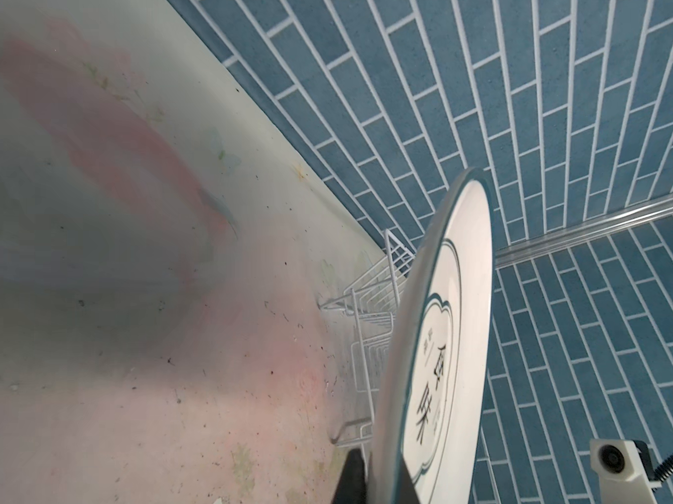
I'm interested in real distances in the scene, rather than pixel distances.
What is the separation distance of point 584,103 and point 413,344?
1.891 ft

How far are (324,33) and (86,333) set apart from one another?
367 mm

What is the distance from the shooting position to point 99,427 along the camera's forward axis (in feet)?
0.64

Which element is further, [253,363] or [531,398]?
[531,398]

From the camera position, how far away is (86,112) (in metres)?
0.25

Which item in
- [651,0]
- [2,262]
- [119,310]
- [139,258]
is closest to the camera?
[2,262]

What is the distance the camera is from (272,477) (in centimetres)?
28.2

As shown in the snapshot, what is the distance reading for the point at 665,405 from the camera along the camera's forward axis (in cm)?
52.1

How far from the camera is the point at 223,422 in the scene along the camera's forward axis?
0.26m

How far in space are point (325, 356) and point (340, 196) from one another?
1.015ft

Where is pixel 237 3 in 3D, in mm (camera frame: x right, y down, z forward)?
(-102, -247, 384)

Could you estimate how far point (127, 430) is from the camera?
0.20 m

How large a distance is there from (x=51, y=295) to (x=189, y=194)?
129mm

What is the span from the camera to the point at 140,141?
0.28 meters

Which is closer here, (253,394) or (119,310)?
(119,310)

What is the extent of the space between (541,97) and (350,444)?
20.18 inches

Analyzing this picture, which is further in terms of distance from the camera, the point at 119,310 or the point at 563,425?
the point at 563,425

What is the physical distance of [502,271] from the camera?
30.60 inches

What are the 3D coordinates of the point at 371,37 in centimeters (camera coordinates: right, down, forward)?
(4.5, -23.7, 40.7)

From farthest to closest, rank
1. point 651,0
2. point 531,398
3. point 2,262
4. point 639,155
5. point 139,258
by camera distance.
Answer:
point 531,398 > point 639,155 > point 651,0 > point 139,258 > point 2,262

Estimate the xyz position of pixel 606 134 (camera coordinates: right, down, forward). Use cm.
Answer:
(44.6, -18.1, 51.3)

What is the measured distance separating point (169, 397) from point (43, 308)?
86 millimetres

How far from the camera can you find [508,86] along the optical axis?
0.45 m
